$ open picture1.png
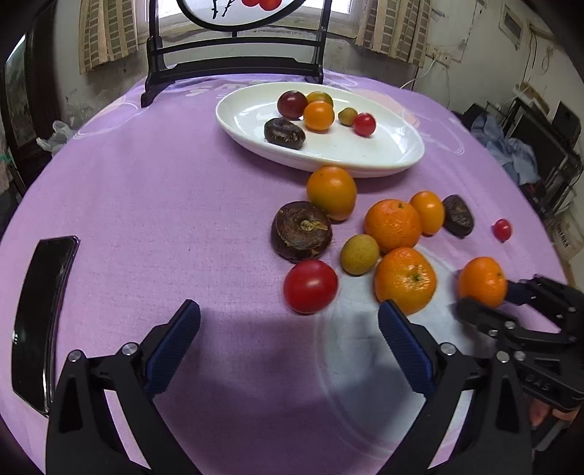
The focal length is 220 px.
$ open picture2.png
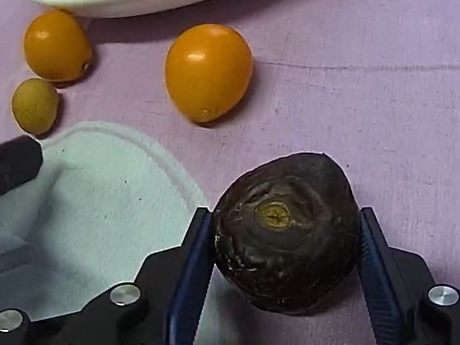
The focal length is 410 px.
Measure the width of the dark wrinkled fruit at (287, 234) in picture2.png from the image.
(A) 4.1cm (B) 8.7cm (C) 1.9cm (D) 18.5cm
A
